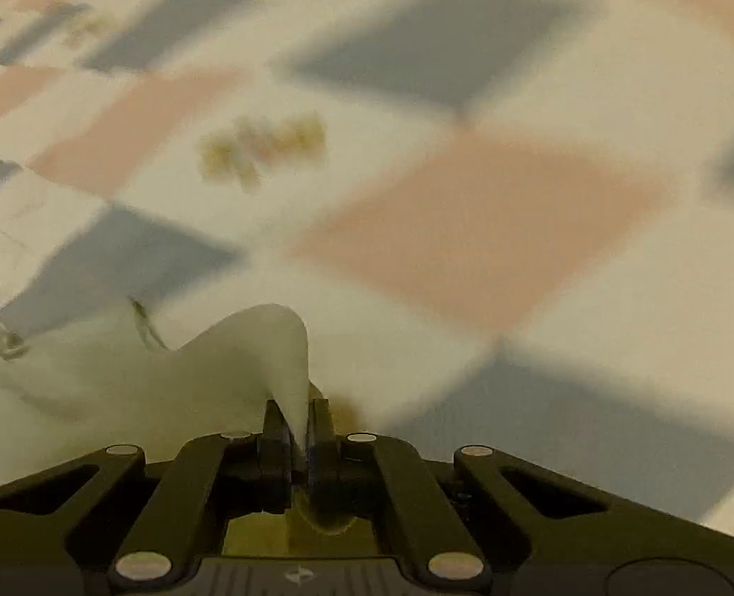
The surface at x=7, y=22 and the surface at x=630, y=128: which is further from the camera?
The surface at x=7, y=22.
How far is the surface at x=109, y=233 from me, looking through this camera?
Approx. 12.5 inches.
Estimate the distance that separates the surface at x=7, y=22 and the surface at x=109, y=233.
Approx. 24.0 inches.
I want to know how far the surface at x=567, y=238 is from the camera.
Approx. 9.6 inches.
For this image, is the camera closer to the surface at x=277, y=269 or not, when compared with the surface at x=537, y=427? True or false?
False.
